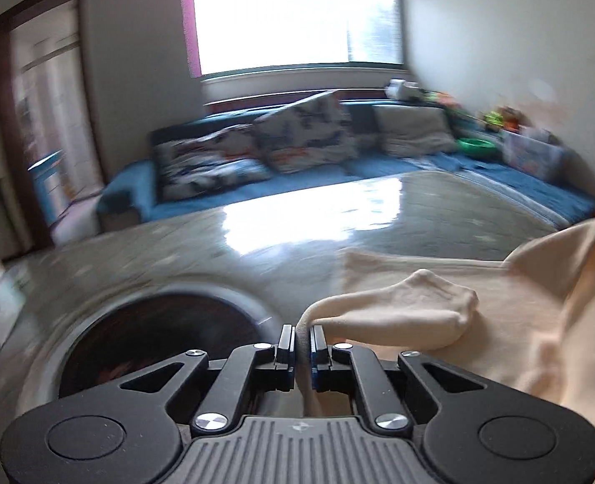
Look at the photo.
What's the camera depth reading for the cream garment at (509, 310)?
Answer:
0.8 feet
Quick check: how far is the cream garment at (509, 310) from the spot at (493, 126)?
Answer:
7.3 feet
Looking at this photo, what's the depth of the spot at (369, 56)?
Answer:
8.7 feet
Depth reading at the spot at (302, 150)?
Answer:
6.1 feet
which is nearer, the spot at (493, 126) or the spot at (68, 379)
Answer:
the spot at (68, 379)
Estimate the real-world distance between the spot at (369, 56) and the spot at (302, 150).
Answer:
5.5 feet
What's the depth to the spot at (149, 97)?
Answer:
5.5 feet
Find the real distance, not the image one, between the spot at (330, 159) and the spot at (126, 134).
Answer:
4.5 feet
